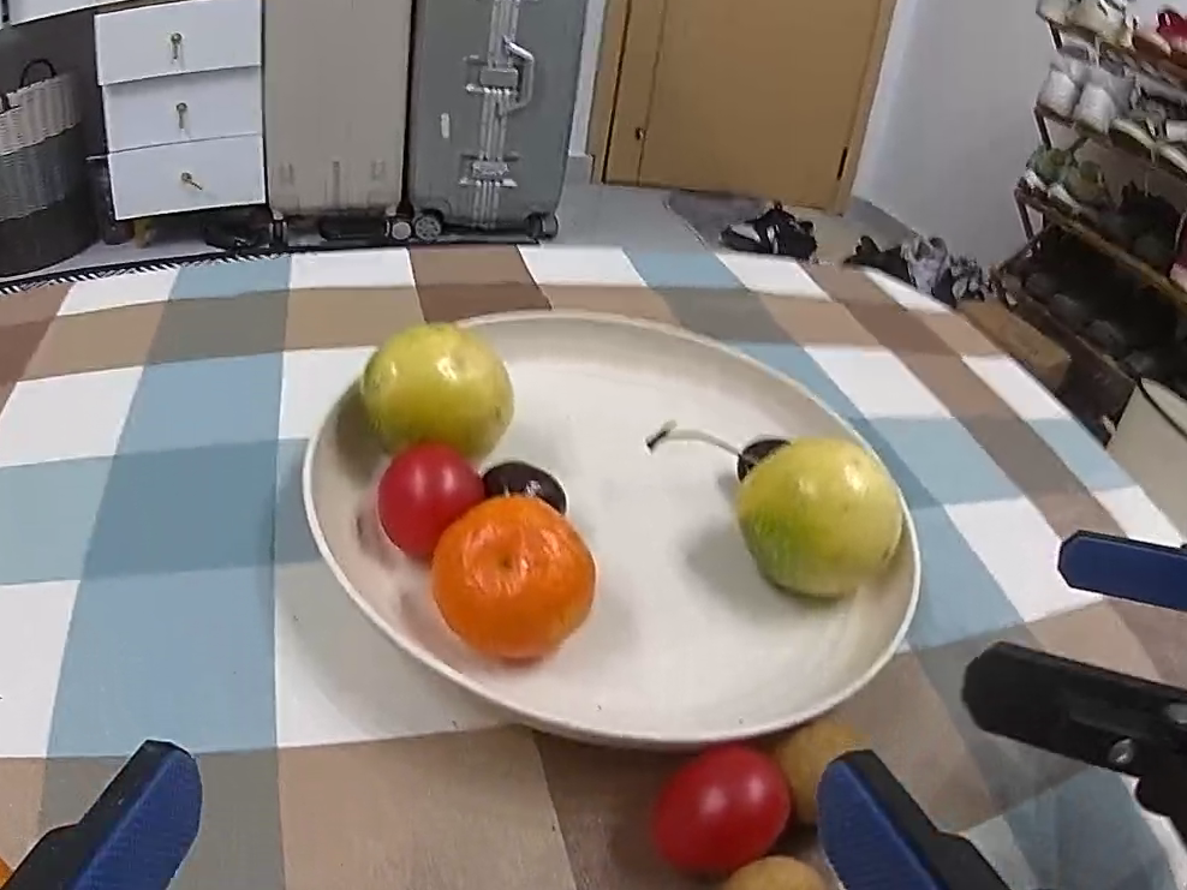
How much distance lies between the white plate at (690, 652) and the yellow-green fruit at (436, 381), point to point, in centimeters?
~12.1cm
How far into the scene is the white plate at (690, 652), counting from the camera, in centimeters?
~22.8cm
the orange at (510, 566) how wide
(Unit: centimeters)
~4.5cm
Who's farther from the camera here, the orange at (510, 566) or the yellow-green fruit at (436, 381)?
The yellow-green fruit
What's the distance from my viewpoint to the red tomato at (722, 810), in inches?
~6.4in
